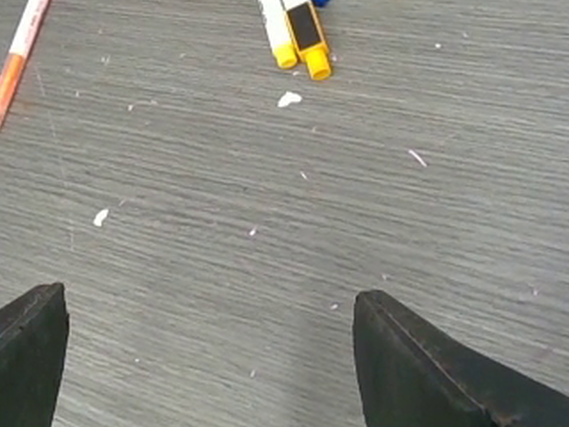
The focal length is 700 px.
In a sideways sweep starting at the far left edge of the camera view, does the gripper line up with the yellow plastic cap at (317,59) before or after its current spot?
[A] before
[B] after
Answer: [B] after
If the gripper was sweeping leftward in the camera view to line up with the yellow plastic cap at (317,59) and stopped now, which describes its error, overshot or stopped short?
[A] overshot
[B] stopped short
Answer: [A] overshot
